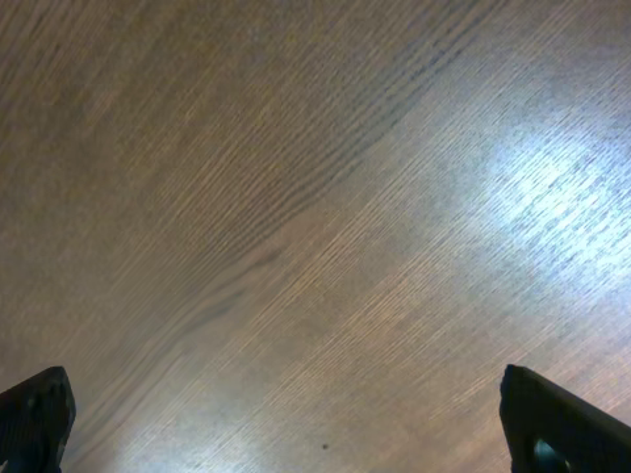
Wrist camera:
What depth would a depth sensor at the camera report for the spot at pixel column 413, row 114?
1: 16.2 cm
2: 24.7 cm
2: 24.7 cm

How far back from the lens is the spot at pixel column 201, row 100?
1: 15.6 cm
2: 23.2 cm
2: 23.2 cm

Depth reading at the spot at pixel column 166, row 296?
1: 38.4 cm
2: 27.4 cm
2: 27.4 cm

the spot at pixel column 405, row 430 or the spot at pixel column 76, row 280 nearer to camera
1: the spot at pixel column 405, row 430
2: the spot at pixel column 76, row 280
2: the spot at pixel column 76, row 280

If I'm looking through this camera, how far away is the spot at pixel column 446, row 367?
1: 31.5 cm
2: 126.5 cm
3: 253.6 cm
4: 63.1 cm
1: 31.5 cm

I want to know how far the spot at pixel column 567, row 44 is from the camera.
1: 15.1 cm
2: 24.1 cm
2: 24.1 cm

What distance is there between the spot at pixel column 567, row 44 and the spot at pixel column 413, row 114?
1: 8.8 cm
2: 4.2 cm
1: 8.8 cm

